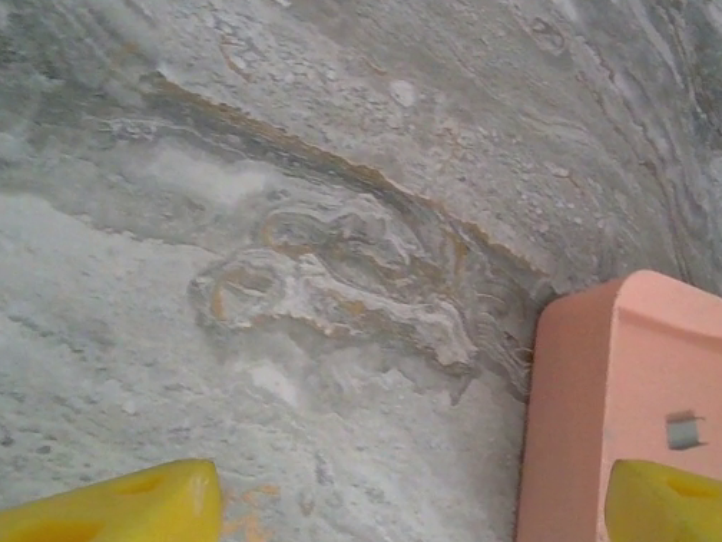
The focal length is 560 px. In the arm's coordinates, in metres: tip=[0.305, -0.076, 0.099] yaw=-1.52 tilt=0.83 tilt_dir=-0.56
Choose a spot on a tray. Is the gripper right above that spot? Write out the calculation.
Tray: at (585, 410)
Spot straight below the gripper: (256, 450)
Gap right in the image ≈ 0.102 m
Gap up in the image ≈ 0.011 m
Image right, in the arm's axes = (cos(yaw), sin(yaw)) = (cos(-1.52), sin(-1.52)) = (0.051, -0.999)
Image up, in the arm's axes = (-sin(yaw), cos(yaw)) = (0.999, 0.051)
Move = gap right × image right + gap up × image up = 0.102 × (0.051, -0.999) + 0.011 × (0.999, 0.051) = (0.016, -0.101) m
Target = tip + move = (0.305, -0.076) + (0.016, -0.101) = (0.321, -0.177) m
Distance to move = √(0.016² + (-0.101)²) = 0.102 m
Lined up (within 0.02 m)? 0.102 ≥ 0.02, so no
